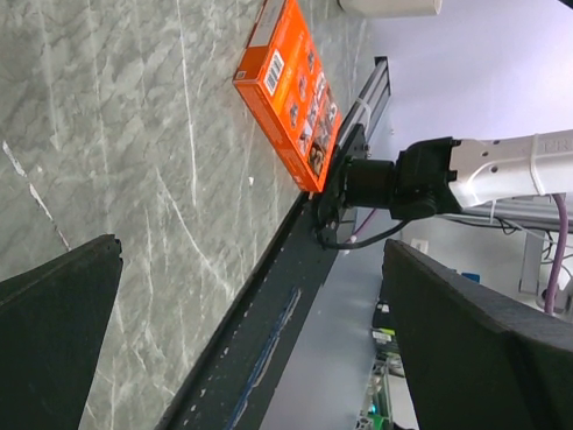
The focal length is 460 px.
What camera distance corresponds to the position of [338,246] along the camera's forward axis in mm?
553

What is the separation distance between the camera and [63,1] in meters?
0.208

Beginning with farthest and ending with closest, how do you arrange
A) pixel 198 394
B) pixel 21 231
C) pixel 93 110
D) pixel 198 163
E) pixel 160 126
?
1. pixel 198 394
2. pixel 198 163
3. pixel 160 126
4. pixel 93 110
5. pixel 21 231

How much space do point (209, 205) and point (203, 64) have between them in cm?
10.2

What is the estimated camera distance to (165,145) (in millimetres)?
288

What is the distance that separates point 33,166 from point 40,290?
0.432 ft

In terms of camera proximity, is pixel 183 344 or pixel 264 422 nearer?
pixel 183 344

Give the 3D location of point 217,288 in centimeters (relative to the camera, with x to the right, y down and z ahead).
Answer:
(-5.5, 5.8, 36.2)

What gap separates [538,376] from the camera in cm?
6.5

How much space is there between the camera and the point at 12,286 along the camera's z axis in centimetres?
9.7

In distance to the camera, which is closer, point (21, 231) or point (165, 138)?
point (21, 231)

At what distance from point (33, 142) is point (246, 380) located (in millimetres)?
292

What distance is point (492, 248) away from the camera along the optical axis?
969 mm

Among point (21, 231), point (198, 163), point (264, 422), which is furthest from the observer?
point (264, 422)

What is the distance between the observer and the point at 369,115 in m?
0.695

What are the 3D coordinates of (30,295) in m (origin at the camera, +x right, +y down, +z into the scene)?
(-0.053, 0.017, 0.093)

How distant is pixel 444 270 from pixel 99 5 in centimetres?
21.6

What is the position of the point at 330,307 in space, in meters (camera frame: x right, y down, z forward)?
(0.057, 0.122, 0.614)

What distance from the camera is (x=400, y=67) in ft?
2.558

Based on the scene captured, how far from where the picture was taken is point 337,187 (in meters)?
0.562

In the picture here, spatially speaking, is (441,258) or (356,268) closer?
(356,268)

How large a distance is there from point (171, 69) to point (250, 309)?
0.223 m

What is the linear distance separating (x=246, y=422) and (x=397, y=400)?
2.175 feet
